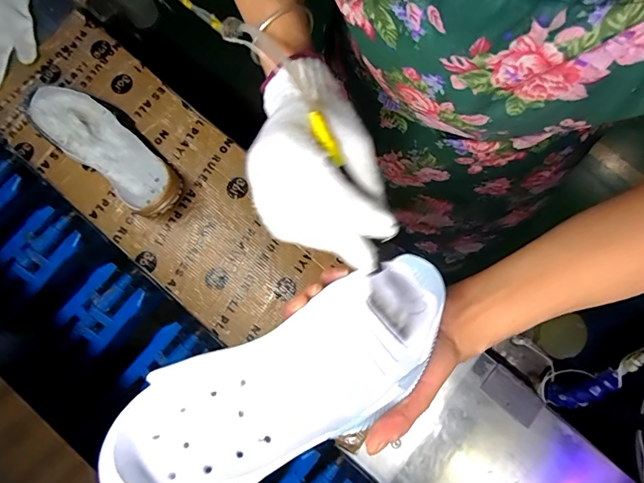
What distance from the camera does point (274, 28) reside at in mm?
326

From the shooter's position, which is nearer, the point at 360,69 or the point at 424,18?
the point at 424,18

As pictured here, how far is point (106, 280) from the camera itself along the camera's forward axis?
0.678 meters

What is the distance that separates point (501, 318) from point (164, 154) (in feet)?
1.807

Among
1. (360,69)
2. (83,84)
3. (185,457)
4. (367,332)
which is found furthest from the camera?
(83,84)

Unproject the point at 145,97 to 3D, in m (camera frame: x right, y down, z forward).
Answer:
(-0.284, -0.233, 0.680)

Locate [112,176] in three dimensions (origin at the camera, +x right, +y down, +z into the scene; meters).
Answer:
(-0.306, -0.097, 0.625)

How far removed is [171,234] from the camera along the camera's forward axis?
2.137 feet

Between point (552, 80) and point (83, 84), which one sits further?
point (83, 84)

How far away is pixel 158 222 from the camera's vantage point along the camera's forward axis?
653mm

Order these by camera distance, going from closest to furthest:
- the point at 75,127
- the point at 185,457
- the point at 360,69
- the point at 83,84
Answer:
the point at 185,457 → the point at 360,69 → the point at 75,127 → the point at 83,84

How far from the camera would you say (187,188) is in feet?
2.164

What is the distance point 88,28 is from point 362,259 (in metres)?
0.691

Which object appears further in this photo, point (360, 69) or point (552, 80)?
point (360, 69)

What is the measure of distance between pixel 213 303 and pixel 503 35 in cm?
54.0

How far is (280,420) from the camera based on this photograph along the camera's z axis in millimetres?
272

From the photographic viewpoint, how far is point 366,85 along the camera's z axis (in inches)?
15.72

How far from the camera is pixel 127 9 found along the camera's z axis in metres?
0.813

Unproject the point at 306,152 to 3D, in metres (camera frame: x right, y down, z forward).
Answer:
(-0.009, -0.055, 0.257)

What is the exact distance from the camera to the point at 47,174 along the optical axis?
0.664m

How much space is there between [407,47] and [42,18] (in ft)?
2.432

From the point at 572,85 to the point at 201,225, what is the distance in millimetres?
540

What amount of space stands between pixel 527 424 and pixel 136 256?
62.2 cm
